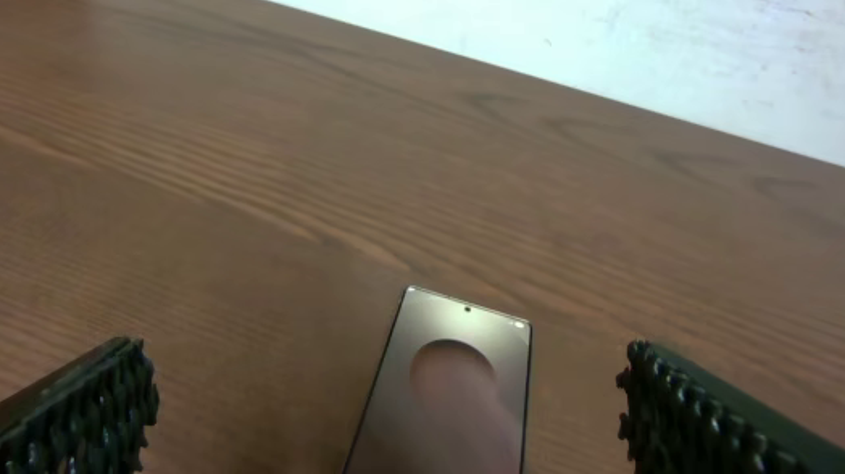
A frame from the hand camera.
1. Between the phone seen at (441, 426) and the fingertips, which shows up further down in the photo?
In the photo, the phone seen at (441, 426) appears further down.
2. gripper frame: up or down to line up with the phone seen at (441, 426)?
Move the gripper down.
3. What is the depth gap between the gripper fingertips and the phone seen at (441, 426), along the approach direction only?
Roughly 10.2 cm ahead of the tips.
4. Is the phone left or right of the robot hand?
Looks like right.
